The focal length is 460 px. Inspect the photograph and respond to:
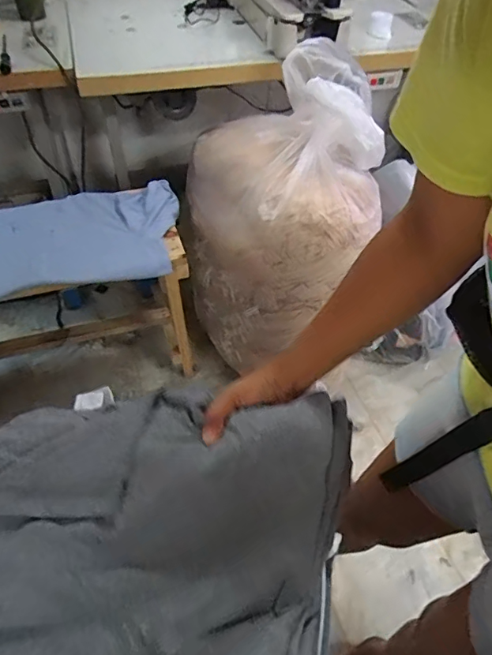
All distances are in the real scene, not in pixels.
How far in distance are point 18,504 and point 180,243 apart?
75.9 centimetres

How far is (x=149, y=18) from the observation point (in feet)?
4.250

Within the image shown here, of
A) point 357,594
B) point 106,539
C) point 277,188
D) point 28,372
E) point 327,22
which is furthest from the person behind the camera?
point 28,372

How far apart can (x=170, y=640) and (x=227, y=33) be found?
1.477 m

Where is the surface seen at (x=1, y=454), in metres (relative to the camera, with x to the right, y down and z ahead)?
(-0.249, 0.129, 0.483)

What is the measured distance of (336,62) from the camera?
3.445 feet

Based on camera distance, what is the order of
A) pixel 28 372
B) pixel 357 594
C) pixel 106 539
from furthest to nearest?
pixel 28 372, pixel 357 594, pixel 106 539

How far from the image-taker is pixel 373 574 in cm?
111.5

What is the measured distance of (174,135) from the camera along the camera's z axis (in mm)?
1915

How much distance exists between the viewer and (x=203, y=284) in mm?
1299

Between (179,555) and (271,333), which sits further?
(271,333)

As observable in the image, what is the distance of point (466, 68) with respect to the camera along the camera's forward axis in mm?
219

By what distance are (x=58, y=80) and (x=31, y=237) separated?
39.2cm

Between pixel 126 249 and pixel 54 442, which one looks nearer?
pixel 54 442

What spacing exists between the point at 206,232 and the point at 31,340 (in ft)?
2.010

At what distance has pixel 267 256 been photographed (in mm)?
1007

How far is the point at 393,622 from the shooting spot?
1050 millimetres

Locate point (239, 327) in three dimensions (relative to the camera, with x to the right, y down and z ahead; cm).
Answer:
(-1.6, -0.3, 125.4)

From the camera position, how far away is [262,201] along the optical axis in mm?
993

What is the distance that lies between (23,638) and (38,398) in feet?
3.506

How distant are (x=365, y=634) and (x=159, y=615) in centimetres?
81.4

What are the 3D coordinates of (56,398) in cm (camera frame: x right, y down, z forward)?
(-56.2, 20.6, 139.3)
